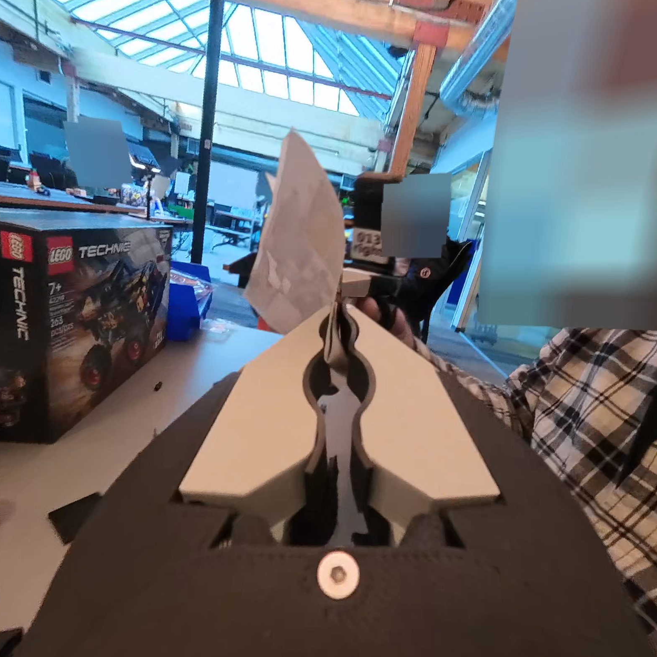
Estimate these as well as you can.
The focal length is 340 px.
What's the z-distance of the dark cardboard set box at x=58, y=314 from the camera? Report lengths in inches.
Close to 11.5 inches.

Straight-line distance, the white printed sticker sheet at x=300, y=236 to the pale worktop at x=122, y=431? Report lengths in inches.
Roughly 12.7 inches in a straight line.

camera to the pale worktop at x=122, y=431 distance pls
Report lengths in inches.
13.6 inches.

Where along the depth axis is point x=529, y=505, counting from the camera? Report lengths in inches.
Around 2.3 inches.

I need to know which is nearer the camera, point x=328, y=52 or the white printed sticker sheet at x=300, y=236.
It's the white printed sticker sheet at x=300, y=236.

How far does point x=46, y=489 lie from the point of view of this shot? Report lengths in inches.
10.4 inches, roughly.

